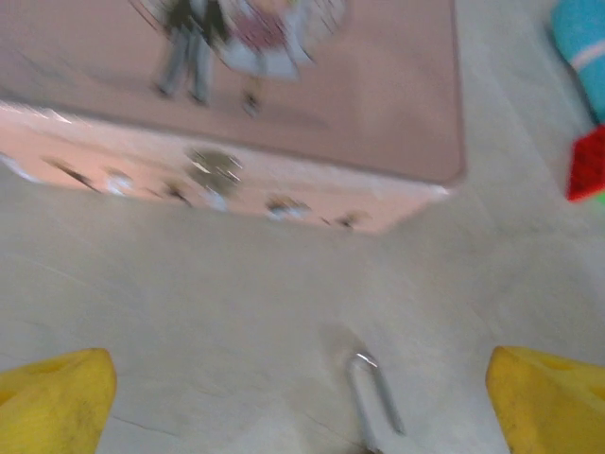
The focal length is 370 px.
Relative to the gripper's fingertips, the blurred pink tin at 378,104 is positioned 0.040 metres right, 0.047 metres up and 0.124 metres forward.
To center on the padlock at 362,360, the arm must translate right.
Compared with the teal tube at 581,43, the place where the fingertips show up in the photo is lower.
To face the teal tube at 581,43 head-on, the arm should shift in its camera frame up.
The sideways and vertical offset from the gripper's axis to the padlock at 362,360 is 0.040 metres right and 0.102 metres down.
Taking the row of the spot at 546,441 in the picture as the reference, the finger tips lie above it.
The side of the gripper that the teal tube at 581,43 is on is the right.
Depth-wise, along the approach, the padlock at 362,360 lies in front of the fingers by 0.102 metres.
